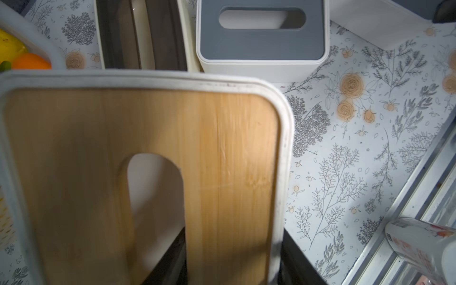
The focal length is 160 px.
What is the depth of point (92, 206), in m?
0.070
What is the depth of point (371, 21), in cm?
24.2
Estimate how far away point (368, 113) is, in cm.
26.4
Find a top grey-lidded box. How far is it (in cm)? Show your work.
Location: (224, 44)
Opposite edges: (200, 30), (324, 30)
Size in pixels = 324 - 200 = 124 px
Actual size ≈ 16.8 cm
Distance = focal length · actual size / size in pixels = 160 · 16.8 / 124 = 21.7 cm
